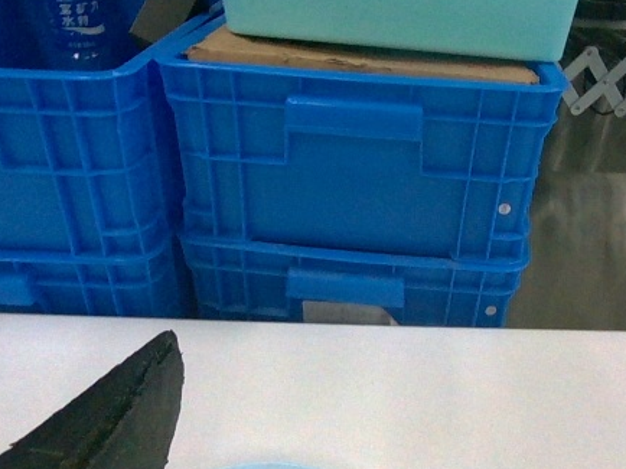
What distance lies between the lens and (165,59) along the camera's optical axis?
448mm

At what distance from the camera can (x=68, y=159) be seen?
17.85 inches

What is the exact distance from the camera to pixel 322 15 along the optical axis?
1.606 ft

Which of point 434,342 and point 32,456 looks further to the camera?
point 434,342

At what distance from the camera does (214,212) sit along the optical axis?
1.660 feet

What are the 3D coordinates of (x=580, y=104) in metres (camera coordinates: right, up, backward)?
(0.583, 0.283, -1.209)

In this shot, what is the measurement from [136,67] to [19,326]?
0.240m

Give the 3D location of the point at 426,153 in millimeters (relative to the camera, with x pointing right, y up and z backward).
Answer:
(90, 64, -453)

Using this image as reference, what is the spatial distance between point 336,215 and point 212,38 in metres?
0.187

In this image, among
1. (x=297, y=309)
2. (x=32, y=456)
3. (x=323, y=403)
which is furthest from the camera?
(x=297, y=309)

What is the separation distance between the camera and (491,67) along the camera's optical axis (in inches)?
18.57

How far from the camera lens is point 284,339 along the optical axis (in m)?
0.487

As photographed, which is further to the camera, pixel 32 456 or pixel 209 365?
pixel 209 365

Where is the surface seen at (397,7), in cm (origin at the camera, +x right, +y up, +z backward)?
(6.9, 18.7, -47.0)

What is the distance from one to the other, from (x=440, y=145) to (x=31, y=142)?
1.011 ft

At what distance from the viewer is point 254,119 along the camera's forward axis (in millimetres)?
458

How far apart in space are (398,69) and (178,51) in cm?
17.9

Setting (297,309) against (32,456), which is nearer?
(32,456)

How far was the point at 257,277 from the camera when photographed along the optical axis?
53.5 centimetres

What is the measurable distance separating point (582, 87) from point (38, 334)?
118.3cm

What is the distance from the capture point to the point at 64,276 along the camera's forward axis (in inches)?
20.22

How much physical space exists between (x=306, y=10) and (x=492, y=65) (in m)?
0.165

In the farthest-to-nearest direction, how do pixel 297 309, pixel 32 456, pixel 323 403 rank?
1. pixel 297 309
2. pixel 323 403
3. pixel 32 456
